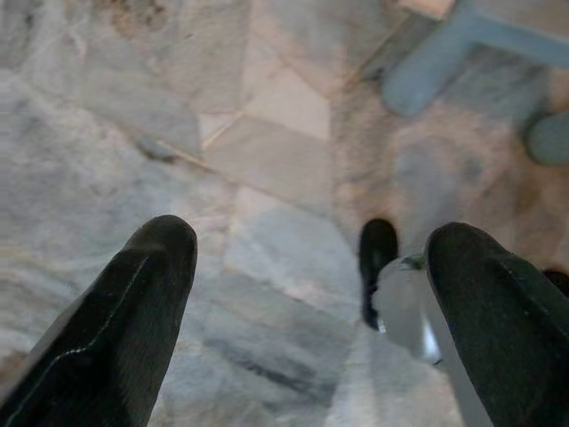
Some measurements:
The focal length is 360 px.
[INFO] distance from point (212,127) to point (524,287) (inches): 26
[INFO] point (476,375) ↔ point (219,377) distance (inches): 27
[INFO] depth of point (18,327) (inches): 28
[INFO] depth at point (212,127) (inches): 26
[INFO] measured depth of point (219,377) (inches): 27
[INFO] point (448,32) distance to camera (inches): 16
